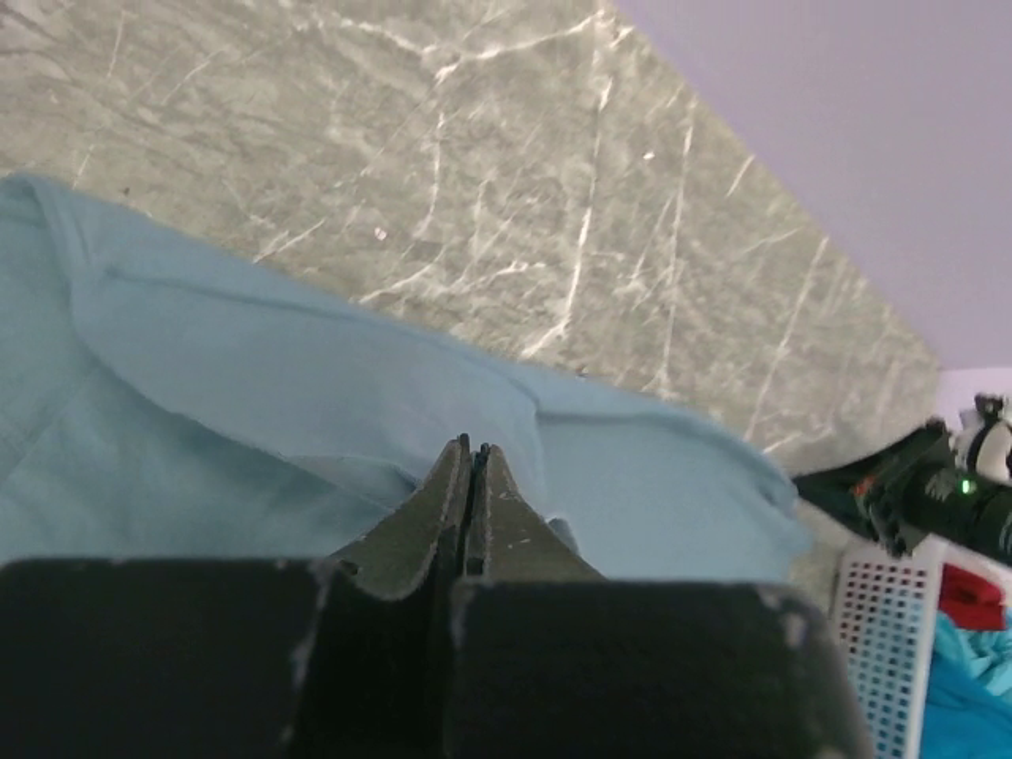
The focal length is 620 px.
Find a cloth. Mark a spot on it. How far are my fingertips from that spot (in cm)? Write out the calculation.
Where the fingertips would meet: at (479, 457), depth ~ 14.9 cm
Cloth: at (971, 600), depth ~ 62.6 cm
Forward = object depth - fingertip depth = 62.6 - 14.9 = 47.7 cm
Right of the fingertips ~ 48.5 cm
Down from the fingertips ~ 20.4 cm
Straight-line distance = sqrt(forward**2 + right**2 + down**2) = sqrt(47.7**2 + 48.5**2 + 20.4**2) = 71.0 cm
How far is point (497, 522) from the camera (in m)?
0.094
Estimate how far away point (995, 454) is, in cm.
48.4
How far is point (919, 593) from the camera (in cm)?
56.3
